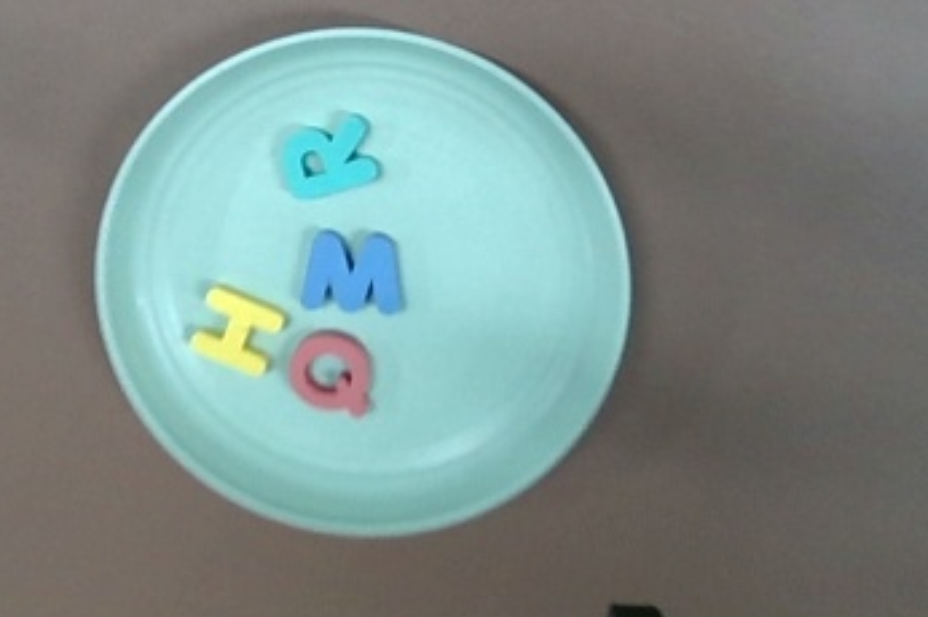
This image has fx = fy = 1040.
[INFO] the mint green plate span across (millimetres): 199
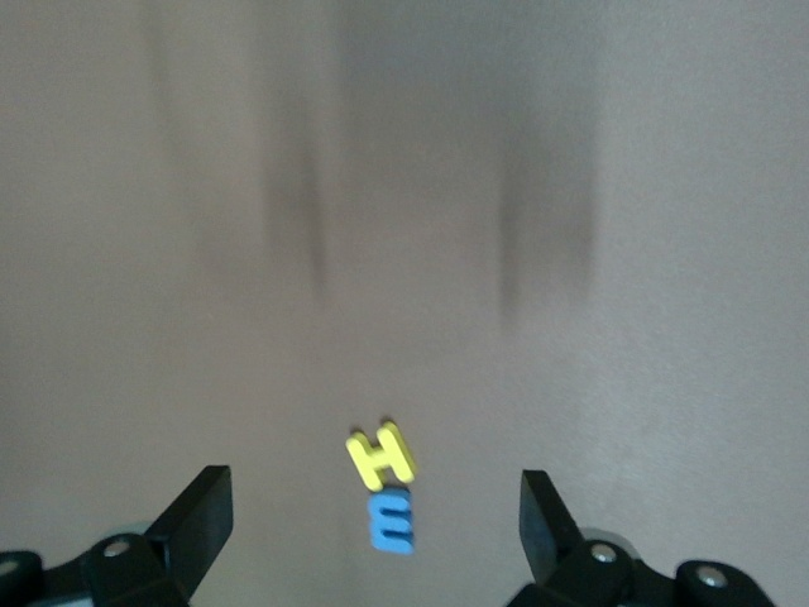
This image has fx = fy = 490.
[INFO] the blue lower-case letter span across (millimetres): 23
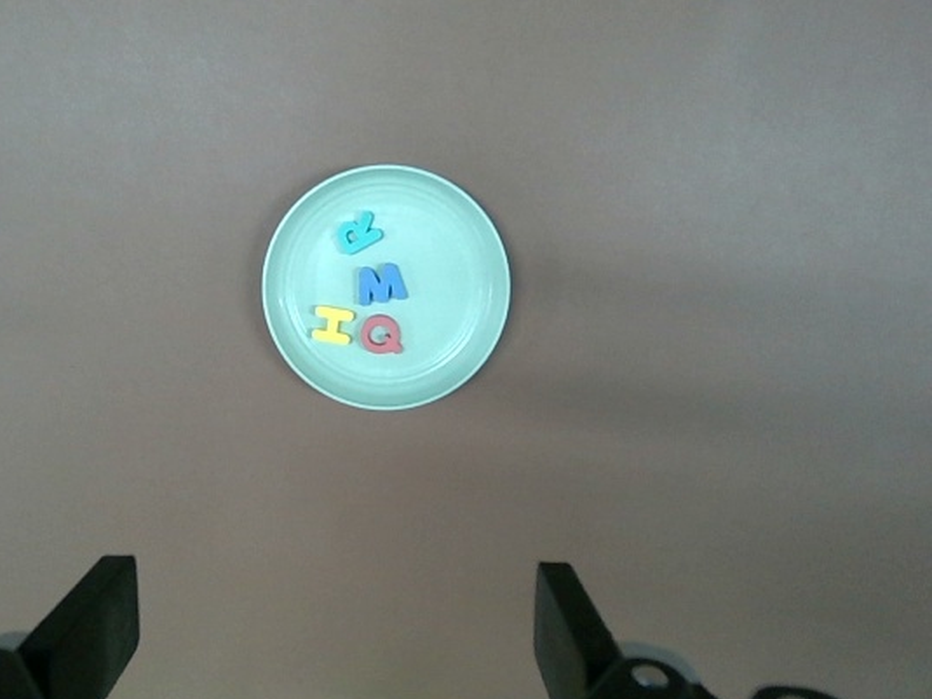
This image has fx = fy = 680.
[INFO] the light blue plate span across (millimetres): 199
